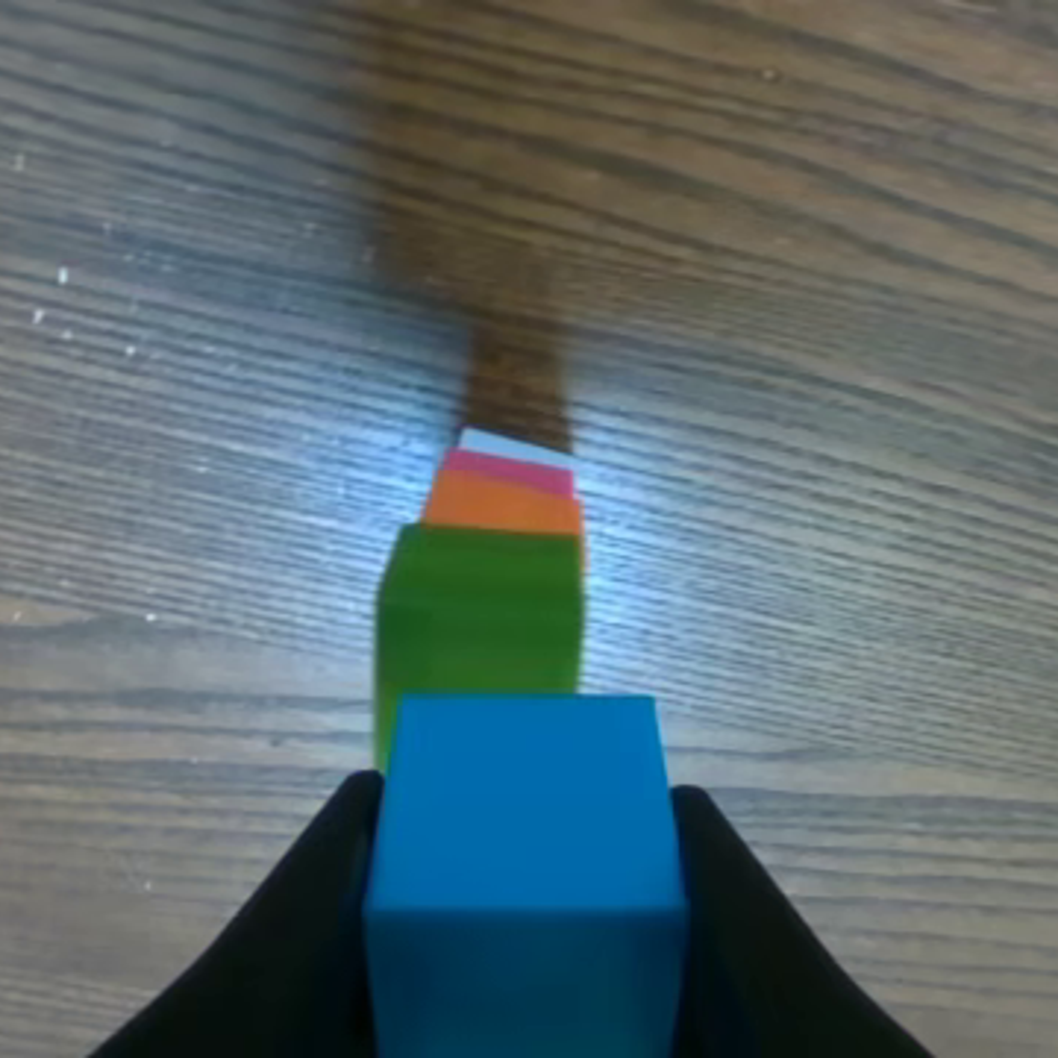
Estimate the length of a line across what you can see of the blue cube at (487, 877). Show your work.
Actual size ~ 2.5 cm
Edge pixels: (371, 877), (680, 877)
Apparent size = 680 - 371 = 309 px
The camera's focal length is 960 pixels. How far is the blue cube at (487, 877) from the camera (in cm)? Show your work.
Depth = focal length * actual size / apparent size = 960 * 2.5 / 309 = 7.8 cm
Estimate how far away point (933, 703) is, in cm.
23.8
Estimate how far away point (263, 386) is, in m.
0.21
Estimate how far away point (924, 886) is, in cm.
25.9
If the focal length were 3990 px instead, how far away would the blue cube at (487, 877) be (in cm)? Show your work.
Depth = focal length * actual size / apparent size = 3990 * 2.5 / 309 = 32.3 cm
